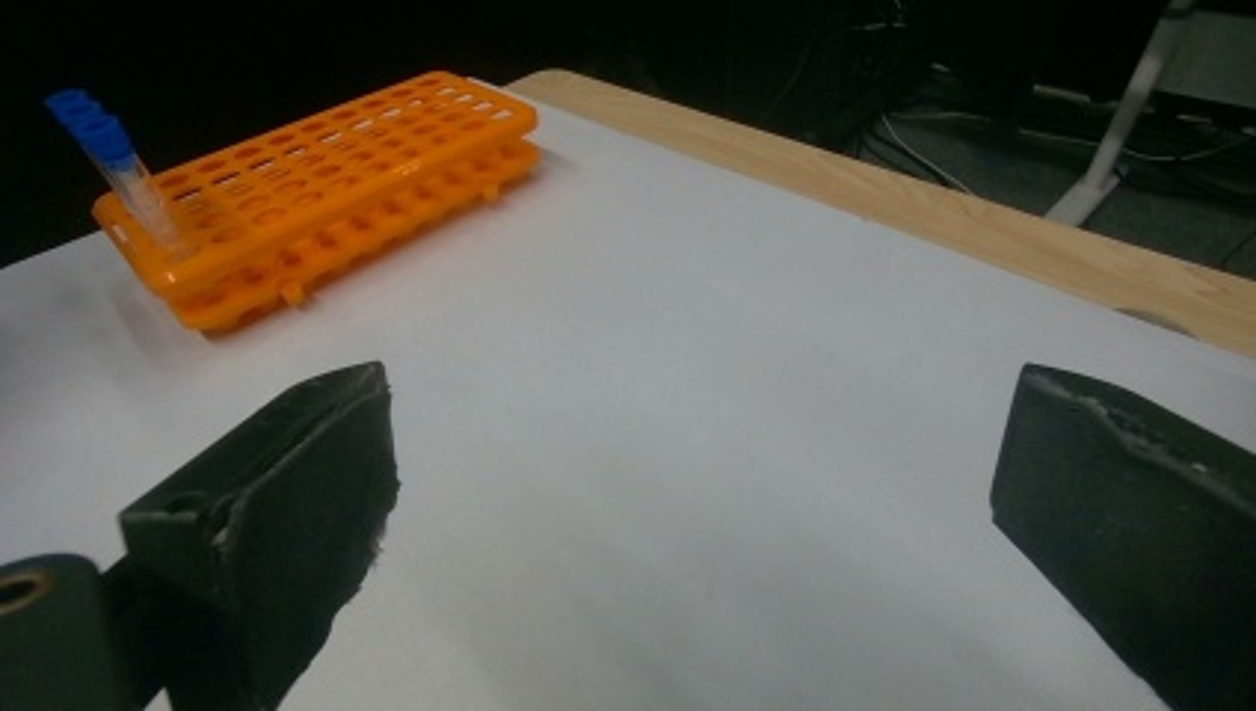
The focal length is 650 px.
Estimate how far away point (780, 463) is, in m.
0.264
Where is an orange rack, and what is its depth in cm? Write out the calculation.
Location: (294, 202)
Endpoints: (137, 273), (533, 122)
Size in pixels = √((533 - 137)² + (273 - 122)²) = 424 px
Actual size ≈ 23.3 cm
Depth = focal length · actual size / size in pixels = 650 · 23.3 / 424 = 35.7 cm
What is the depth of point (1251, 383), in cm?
27.4
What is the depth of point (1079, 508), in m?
0.074
